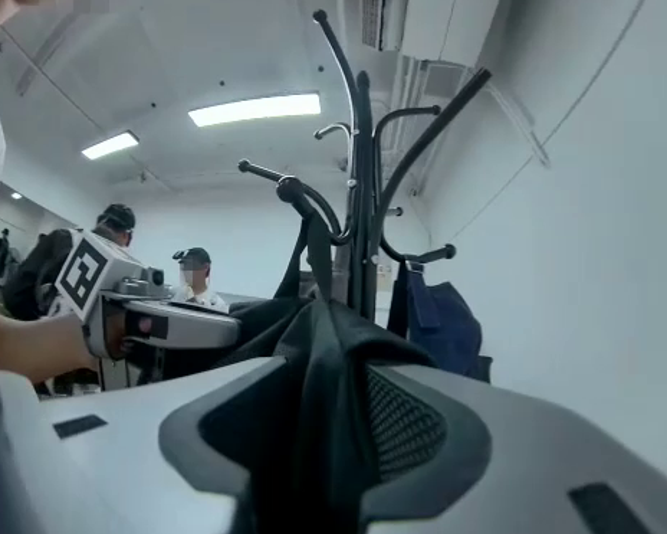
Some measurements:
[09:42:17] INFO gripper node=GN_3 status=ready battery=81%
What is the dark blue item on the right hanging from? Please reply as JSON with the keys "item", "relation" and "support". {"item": "dark blue item", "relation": "hanging from", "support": "black coat rack"}
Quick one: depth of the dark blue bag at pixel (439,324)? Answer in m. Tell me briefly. Somewhere near 0.20 meters.
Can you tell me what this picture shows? It shows a close, low view of a black coat rack with dark items hanging on it in a white room, with gripper parts in the foreground and two people wearing caps in the background.
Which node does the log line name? The log line names node GN_3.
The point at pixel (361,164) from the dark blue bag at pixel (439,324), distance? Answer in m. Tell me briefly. ~0.22 meters
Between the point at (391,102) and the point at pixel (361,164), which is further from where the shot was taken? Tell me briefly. The point at (391,102) is further away.
